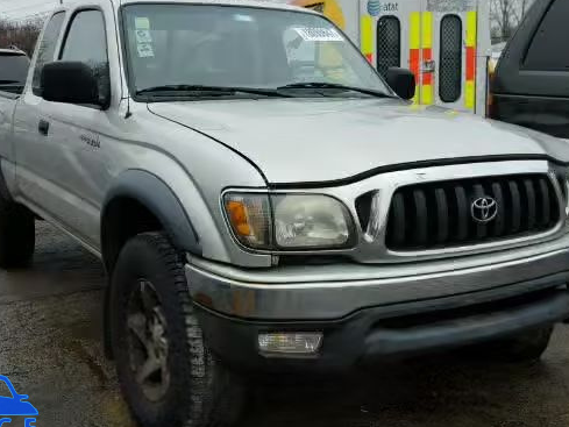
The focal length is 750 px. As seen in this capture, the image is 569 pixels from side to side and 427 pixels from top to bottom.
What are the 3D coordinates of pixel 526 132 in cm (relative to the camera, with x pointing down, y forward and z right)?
(-34, 317, 102)

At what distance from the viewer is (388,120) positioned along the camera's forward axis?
10.1ft

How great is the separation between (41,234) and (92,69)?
360cm

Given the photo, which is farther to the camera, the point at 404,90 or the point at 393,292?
the point at 404,90

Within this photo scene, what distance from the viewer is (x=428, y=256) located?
2521 millimetres

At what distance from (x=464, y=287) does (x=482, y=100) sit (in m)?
8.12

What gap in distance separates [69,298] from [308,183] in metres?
3.05

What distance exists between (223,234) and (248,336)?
34 cm

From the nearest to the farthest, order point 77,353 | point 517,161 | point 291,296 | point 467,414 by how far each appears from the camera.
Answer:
point 291,296 → point 517,161 → point 467,414 → point 77,353

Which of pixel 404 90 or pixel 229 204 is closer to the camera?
pixel 229 204

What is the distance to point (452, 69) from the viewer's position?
987 cm

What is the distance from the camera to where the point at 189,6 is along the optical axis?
3.89 metres

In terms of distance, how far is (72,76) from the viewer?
131 inches

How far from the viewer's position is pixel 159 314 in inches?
110

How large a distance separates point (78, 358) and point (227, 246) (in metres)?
1.87

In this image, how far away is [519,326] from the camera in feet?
8.67

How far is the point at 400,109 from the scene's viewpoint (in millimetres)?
3437

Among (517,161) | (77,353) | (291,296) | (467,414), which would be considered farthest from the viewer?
(77,353)

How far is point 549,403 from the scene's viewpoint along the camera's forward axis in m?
3.36

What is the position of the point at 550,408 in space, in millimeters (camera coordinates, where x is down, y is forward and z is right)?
(850, 3307, 1159)

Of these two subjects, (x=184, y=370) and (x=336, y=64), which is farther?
(x=336, y=64)

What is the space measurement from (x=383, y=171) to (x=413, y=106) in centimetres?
122

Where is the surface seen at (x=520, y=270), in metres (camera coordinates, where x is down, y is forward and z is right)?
(0.20, 2.64, 0.82)
